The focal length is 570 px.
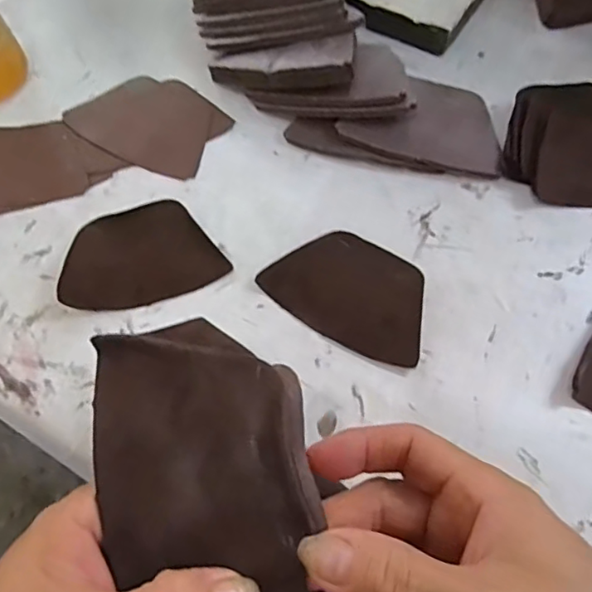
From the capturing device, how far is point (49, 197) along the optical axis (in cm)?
40.4

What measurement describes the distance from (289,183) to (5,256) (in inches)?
7.94

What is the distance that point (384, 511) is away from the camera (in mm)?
213

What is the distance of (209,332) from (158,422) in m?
0.083

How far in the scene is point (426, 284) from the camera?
1.205 ft

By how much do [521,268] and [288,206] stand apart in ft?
0.534

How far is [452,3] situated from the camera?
46.1 cm

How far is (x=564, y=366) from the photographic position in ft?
1.118

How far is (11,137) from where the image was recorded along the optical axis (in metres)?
0.433

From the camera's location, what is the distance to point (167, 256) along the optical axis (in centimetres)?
37.8

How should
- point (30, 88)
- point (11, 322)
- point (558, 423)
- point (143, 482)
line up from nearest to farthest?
point (143, 482) → point (558, 423) → point (11, 322) → point (30, 88)

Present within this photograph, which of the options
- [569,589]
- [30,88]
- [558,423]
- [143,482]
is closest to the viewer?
[569,589]

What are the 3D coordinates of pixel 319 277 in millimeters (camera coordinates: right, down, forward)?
(15, -12, 370)

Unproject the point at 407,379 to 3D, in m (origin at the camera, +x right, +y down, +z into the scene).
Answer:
(0.067, 0.050, 0.341)

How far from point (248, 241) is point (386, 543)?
246 millimetres

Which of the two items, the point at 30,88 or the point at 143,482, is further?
the point at 30,88

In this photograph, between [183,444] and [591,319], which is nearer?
[183,444]

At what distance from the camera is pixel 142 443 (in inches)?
8.02

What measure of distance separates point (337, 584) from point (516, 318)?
0.764 feet

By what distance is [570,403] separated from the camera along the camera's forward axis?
333mm

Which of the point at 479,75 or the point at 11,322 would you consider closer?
the point at 11,322

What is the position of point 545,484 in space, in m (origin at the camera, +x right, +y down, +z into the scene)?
(0.137, 0.103, 0.311)

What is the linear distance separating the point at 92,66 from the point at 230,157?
0.510 ft
